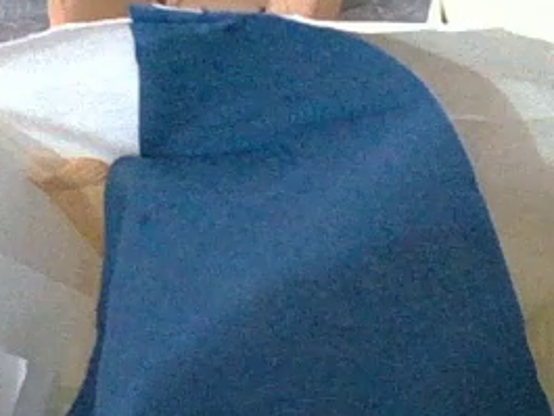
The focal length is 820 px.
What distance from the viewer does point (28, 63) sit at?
115 millimetres

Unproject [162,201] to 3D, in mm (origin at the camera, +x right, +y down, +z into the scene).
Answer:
(-17, -1, 122)

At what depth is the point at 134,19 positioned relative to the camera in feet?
0.358

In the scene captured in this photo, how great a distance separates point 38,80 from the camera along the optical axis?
0.119 meters

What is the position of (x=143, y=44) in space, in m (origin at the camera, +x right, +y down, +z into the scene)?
(-0.018, -0.021, 0.112)

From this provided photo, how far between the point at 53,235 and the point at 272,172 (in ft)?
0.174

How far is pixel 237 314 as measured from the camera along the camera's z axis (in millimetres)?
109

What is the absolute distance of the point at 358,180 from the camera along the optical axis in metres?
0.116

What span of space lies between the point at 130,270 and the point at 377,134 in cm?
4.0

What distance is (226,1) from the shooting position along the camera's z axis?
0.368 m

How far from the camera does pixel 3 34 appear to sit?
0.423 meters

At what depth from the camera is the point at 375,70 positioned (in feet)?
0.372

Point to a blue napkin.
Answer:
[320,408]
